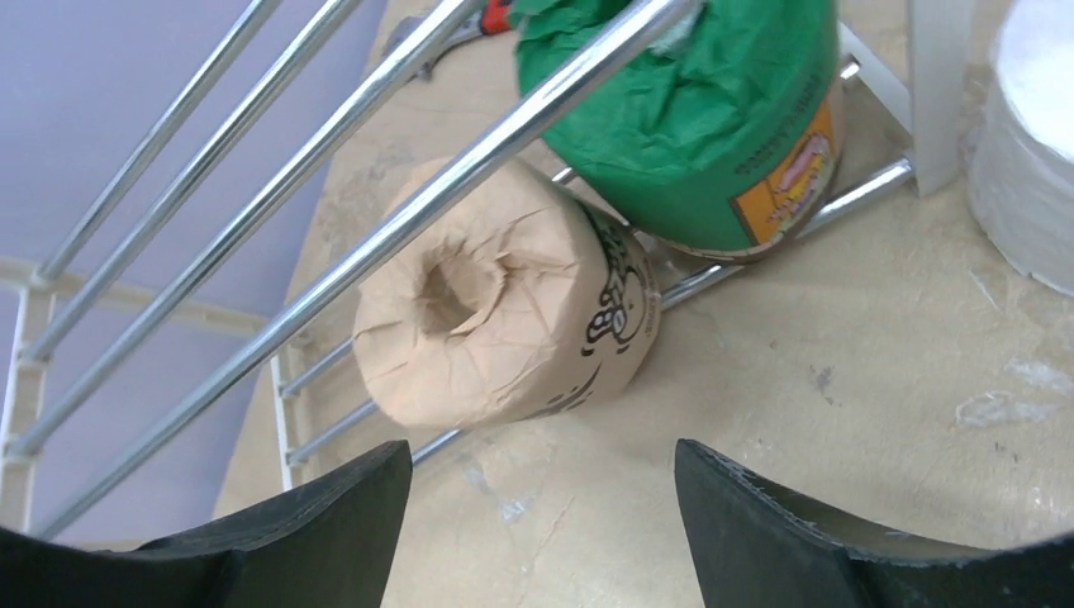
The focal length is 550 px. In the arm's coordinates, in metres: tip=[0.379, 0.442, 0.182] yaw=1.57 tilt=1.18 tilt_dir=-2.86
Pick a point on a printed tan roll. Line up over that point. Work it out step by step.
Printed tan roll: at (508, 319)
Going straight down, the gripper lands at: (722, 478)
Error right in the image ≈ -0.030 m
Error up in the image ≈ 0.049 m
Image right, in the arm's axes = (cos(yaw), sin(yaw)) = (cos(1.57), sin(1.57)) = (0.001, 1.000)
Image up, in the arm's axes = (-sin(yaw), cos(yaw)) = (-1.000, 0.001)
Move = error right × image right + error up × image up = -0.030 × (0.001, 1.000) + 0.049 × (-1.000, 0.001) = (-0.049, -0.030) m
New position = tip + move = (0.379, 0.442) + (-0.049, -0.030) = (0.330, 0.412) m
Length of the move = √((-0.049)² + (-0.030)²) = 0.057 m
Lined up to begin with (within 0.02 m)? 0.057 ≥ 0.02, so no
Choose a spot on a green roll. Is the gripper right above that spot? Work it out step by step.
Green roll: at (703, 138)
Going straight down, the gripper lands at: (722, 478)
Error right in the image ≈ 0.050 m (measured parallel to the ground, though from here the point appears left of the landing spot)
Error up in the image ≈ 0.087 m
Image right, in the arm's axes = (cos(yaw), sin(yaw)) = (cos(1.57), sin(1.57)) = (0.001, 1.000)
Image up, in the arm's axes = (-sin(yaw), cos(yaw)) = (-1.000, 0.001)
Move = error right × image right + error up × image up = 0.050 × (0.001, 1.000) + 0.087 × (-1.000, 0.001) = (-0.087, 0.050) m
New position = tip + move = (0.379, 0.442) + (-0.087, 0.050) = (0.292, 0.492) m
Length of the move = √((-0.087)² + 0.050²) = 0.100 m
Lined up (within 0.02 m)? 0.100 ≥ 0.02, so no
